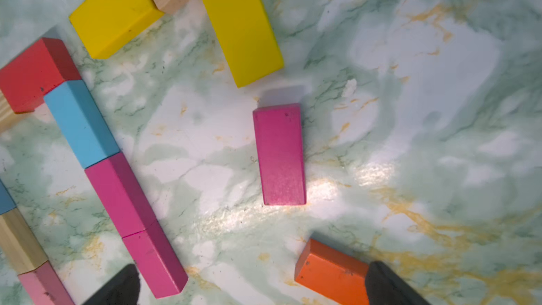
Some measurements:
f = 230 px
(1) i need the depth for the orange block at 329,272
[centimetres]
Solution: Approx. 16.0 cm
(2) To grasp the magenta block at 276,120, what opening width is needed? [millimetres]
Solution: Approx. 27 mm
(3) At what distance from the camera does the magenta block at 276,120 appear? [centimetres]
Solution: Approx. 14.0 cm
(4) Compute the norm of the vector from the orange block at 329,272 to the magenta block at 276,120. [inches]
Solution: Approx. 4.1 in
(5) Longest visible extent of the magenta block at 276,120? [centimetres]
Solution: Approx. 6.0 cm
